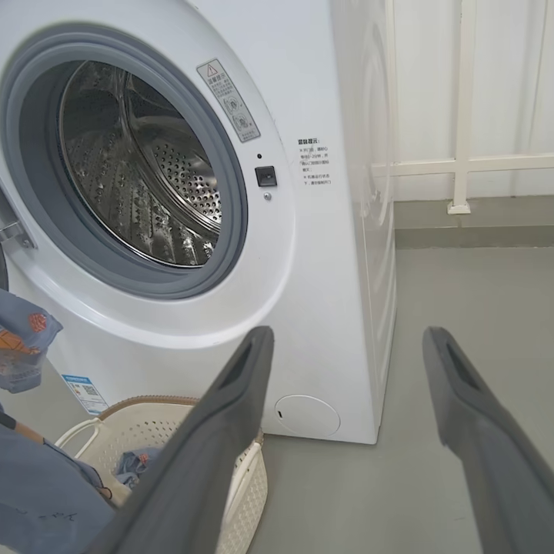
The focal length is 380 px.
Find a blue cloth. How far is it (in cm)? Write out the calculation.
Position in the image: (132, 464)
Opposite edges: (120, 481), (145, 447)
Span in pixels = sqrt((145 - 120)**2 + (481 - 447)**2) = 42 px
Real span ~ 6.1 cm
Distance = focal length * real span / span in pixels = 380 * 6.1 / 42 = 55.2 cm
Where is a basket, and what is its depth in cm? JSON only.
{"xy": [136, 424], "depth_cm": 59.6}
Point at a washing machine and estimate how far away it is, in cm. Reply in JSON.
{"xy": [118, 155], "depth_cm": 74.0}
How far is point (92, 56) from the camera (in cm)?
37.2
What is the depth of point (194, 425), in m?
0.07
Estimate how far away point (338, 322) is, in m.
0.47
